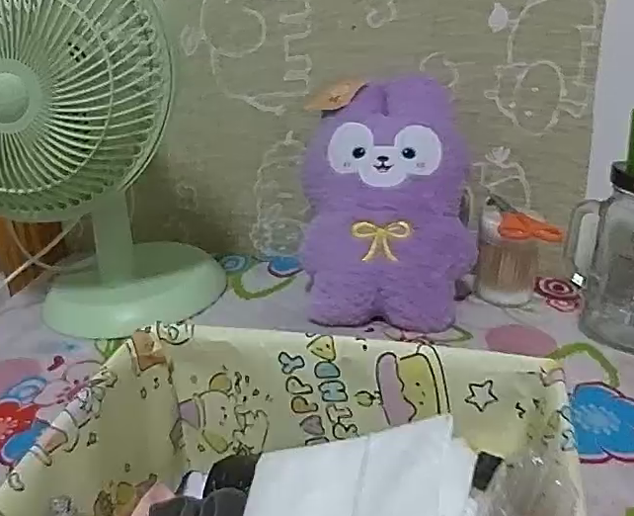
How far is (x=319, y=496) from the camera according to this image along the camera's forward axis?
0.631 feet

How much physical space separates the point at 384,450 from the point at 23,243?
0.57 metres

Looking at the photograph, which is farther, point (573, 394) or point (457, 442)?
point (573, 394)

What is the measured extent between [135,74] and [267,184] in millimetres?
239

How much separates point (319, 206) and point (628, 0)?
1.121 ft

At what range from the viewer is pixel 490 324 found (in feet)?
1.57

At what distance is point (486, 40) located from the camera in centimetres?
51.4

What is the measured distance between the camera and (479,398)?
0.25 m

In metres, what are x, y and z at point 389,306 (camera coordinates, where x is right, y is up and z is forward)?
(0.056, -0.037, 0.465)

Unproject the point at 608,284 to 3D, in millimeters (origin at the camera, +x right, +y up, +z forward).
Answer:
(222, -13, 429)

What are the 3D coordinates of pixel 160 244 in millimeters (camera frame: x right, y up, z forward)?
(-157, 17, 602)

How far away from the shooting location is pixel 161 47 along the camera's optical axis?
383 mm

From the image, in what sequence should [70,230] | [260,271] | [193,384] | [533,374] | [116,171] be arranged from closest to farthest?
[533,374], [193,384], [116,171], [260,271], [70,230]

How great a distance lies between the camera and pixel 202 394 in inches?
11.30

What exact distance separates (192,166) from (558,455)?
0.50 metres

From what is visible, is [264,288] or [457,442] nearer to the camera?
[457,442]

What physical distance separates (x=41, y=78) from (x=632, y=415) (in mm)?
452

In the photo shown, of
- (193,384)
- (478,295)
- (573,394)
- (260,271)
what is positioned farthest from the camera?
(260,271)

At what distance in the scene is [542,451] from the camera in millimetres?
211

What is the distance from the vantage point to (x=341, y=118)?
508mm

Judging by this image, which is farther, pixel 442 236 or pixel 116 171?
pixel 442 236

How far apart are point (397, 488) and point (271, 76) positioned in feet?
1.53

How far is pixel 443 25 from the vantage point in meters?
0.52
